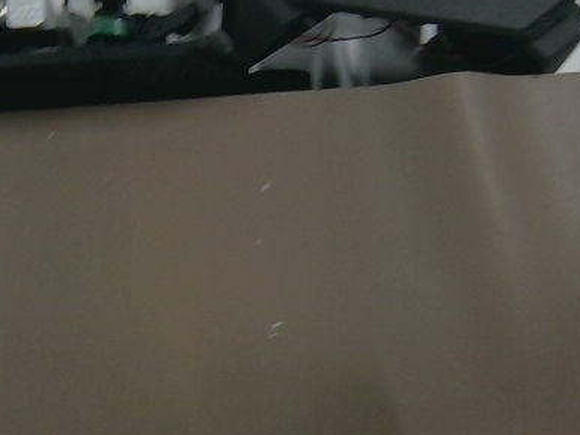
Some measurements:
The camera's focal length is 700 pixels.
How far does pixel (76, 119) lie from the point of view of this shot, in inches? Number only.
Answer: 21.1
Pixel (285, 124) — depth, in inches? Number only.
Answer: 21.4
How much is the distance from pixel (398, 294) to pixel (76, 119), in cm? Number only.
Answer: 27.6
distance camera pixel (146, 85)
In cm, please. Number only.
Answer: 53.5
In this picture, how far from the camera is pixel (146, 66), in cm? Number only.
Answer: 52.3
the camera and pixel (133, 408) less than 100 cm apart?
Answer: yes
